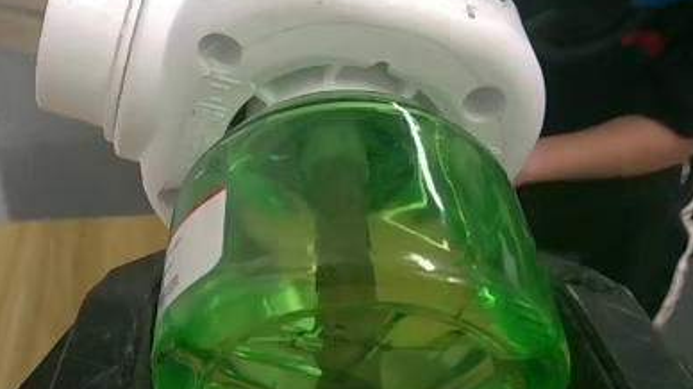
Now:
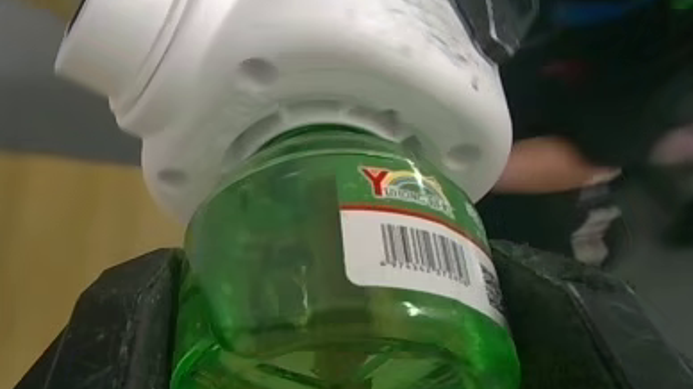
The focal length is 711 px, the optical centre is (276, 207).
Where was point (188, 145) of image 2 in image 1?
moved
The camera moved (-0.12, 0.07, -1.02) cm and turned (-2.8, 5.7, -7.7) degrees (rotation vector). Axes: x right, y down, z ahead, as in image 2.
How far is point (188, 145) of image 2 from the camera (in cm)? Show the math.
Same point in image 1: it moved, so can't triangulate
Depth by eye: about 10.0 cm
